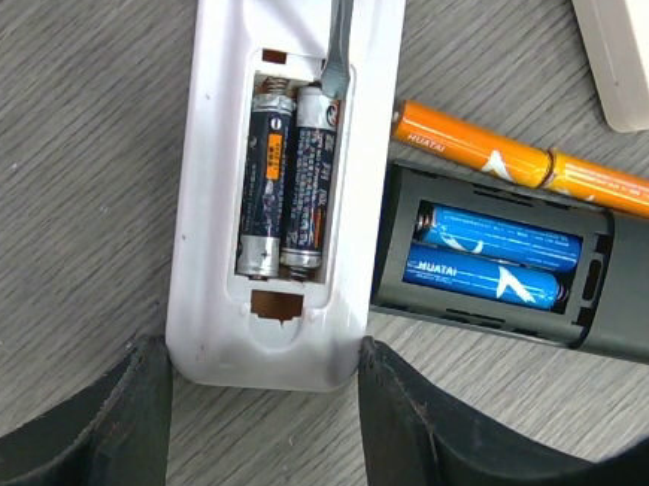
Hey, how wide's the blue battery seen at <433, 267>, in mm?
10

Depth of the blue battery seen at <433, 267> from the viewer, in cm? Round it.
15

